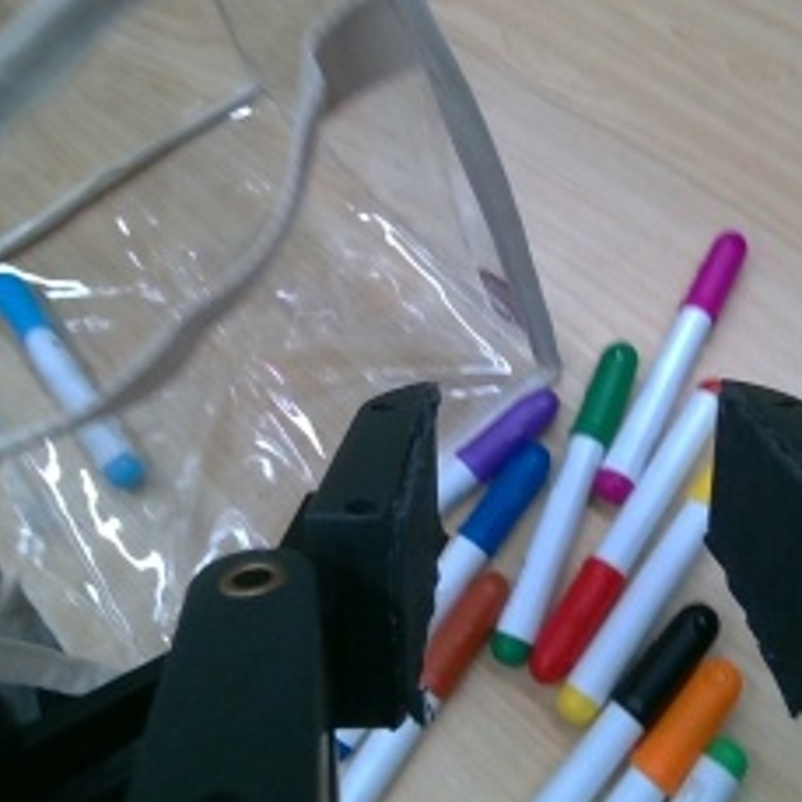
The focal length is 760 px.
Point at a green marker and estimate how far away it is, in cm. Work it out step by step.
Pixel: (604, 401)
Endpoints: (504, 663), (627, 346)
Size in the image = √((627 - 504)² + (663 - 346)²) = 340 px
True size ≈ 13.3 cm
Distance = focal length × true size / size in the image = 760 × 13.3 / 340 = 29.7 cm
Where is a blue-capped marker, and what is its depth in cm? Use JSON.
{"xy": [15, 306], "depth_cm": 34.3}
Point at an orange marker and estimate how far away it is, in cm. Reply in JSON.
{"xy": [667, 754], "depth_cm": 24.9}
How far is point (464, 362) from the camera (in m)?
0.333
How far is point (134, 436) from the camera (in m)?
0.328
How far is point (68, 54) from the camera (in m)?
0.139
